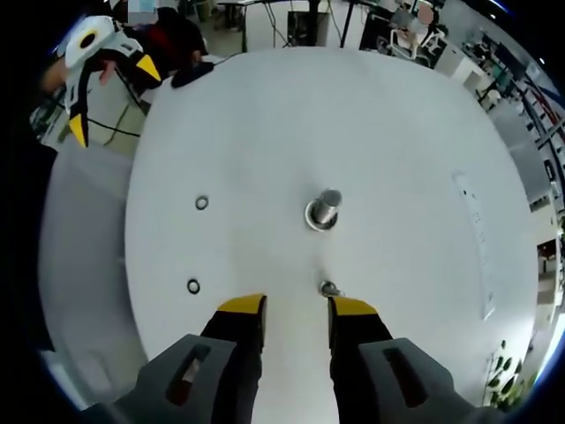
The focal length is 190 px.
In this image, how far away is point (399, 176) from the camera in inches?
9.12

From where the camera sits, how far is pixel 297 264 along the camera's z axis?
19.9 cm

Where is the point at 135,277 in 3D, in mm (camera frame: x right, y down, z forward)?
(-217, 87, 190)

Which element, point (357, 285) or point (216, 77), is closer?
point (357, 285)

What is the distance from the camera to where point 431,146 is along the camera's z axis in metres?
0.252

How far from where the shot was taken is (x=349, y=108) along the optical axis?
0.268 metres

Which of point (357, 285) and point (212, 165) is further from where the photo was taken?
point (212, 165)

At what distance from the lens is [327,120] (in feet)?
0.846

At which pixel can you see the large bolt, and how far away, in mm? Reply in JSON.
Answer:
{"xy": [324, 209], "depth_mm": 161}

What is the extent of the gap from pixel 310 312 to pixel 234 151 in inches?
8.83

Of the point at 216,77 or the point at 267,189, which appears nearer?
the point at 267,189

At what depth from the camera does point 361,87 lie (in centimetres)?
29.0

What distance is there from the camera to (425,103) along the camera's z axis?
29.2 cm

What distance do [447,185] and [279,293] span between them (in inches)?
12.28

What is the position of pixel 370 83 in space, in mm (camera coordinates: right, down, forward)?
(173, -282, 297)

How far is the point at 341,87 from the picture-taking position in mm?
287

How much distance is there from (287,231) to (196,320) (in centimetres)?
15.4

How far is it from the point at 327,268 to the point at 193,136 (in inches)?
10.70
